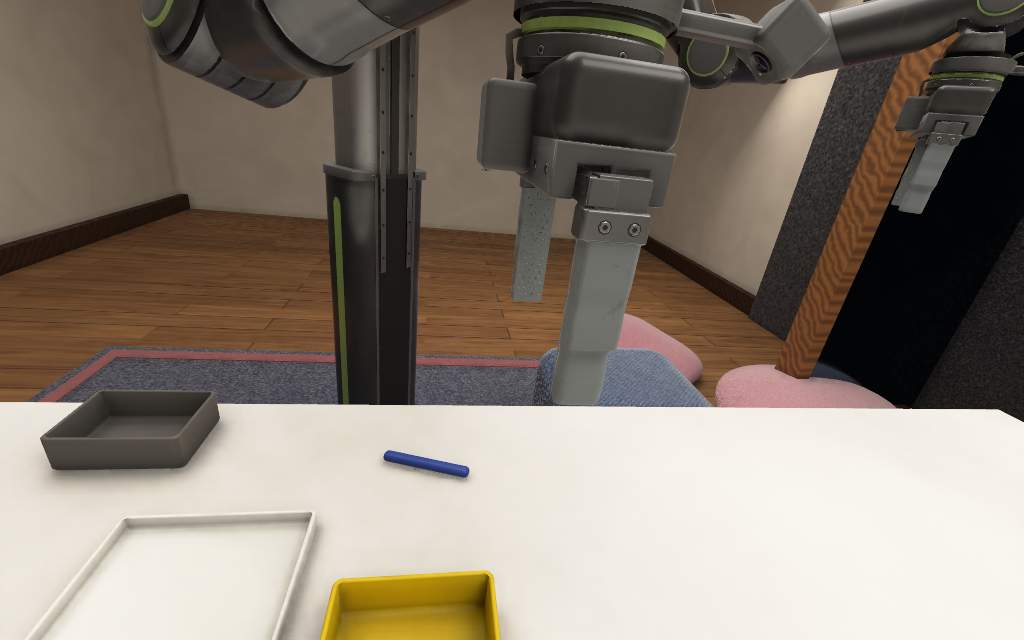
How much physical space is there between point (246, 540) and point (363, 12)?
327mm

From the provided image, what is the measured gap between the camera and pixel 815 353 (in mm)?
1716

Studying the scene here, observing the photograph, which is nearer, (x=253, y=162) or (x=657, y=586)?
(x=657, y=586)

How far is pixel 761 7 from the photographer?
10.425ft

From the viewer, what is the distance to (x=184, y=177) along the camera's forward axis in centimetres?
390.7

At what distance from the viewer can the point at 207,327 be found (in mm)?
2037

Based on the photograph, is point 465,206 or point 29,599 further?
point 465,206

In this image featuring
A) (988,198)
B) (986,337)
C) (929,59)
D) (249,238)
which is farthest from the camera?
(249,238)

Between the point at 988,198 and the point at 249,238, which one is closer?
the point at 988,198

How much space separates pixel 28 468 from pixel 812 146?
10.745 feet

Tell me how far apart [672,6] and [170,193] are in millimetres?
4917

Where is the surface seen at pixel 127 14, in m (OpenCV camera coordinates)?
(-2.867, -2.278, 3.240)

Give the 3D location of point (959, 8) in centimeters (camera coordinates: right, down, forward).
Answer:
(47.8, -33.3, 46.4)

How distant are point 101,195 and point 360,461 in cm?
399.3

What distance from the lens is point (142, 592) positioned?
250mm

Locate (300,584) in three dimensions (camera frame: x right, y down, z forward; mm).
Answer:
(-130, 163, 268)

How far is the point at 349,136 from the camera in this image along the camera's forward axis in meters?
0.698

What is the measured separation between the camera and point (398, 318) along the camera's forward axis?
872mm

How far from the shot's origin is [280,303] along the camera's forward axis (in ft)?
7.767

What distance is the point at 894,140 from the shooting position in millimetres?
1418

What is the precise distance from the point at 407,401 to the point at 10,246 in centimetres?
286.3

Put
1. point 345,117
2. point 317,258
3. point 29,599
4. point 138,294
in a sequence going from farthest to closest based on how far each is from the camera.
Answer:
1. point 317,258
2. point 138,294
3. point 345,117
4. point 29,599

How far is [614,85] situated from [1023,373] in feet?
7.765
